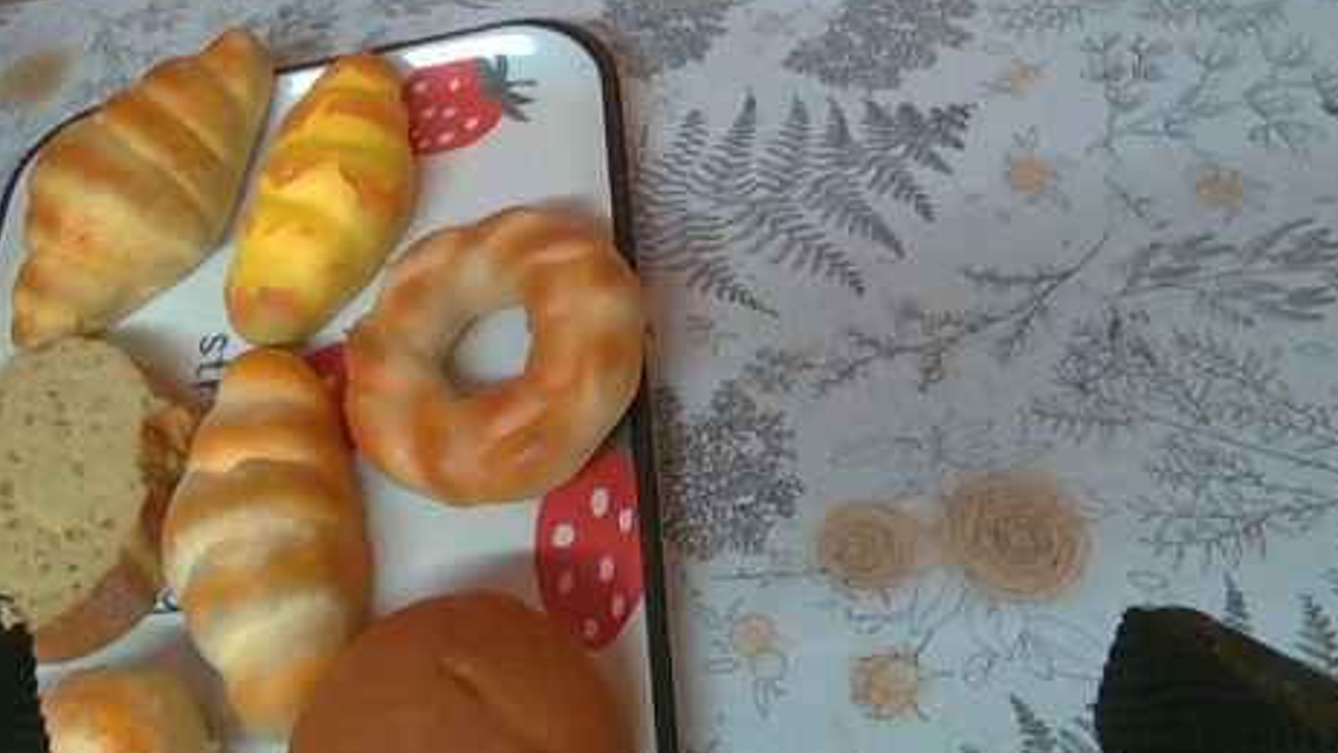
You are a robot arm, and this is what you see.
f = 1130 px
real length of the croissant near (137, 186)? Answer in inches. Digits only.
4.6
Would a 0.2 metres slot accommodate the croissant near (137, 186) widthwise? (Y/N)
Y
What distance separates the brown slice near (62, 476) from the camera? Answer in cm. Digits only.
37.9
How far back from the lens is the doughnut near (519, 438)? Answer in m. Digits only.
0.339
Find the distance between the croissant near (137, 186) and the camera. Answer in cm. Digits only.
41.5
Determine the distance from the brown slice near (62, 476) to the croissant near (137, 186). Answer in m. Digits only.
0.108
